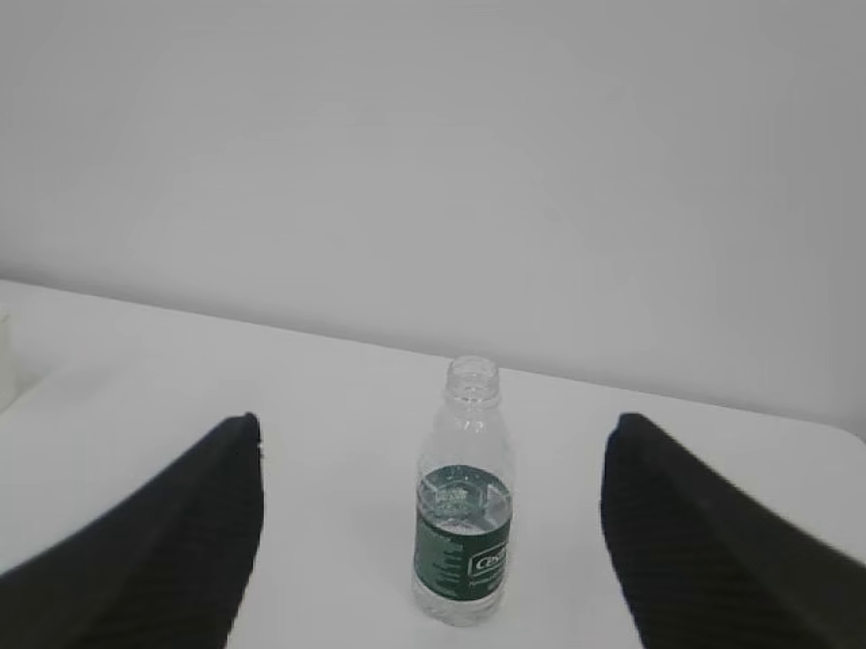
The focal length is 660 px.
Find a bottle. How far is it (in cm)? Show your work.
Location: (467, 459)
Opposite edges: (417, 489), (511, 493)
Size in pixels = sqrt((511 - 417)^2 + (493 - 489)^2) = 94 px
Actual size ≈ 5.5 cm
Depth = focal length * actual size / size in pixels = 660 * 5.5 / 94 = 38.6 cm
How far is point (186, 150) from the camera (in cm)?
69.1
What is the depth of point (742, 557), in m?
0.075
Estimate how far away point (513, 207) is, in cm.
63.6
